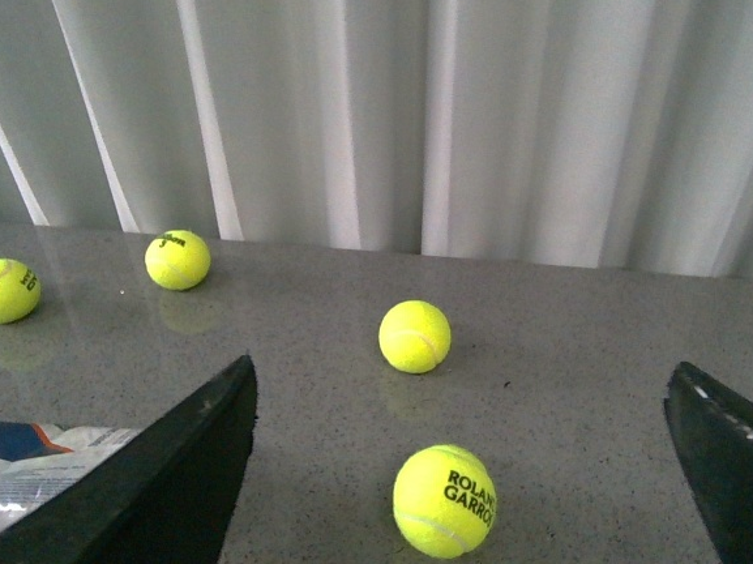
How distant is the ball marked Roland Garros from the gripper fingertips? Approx. 0.239 m
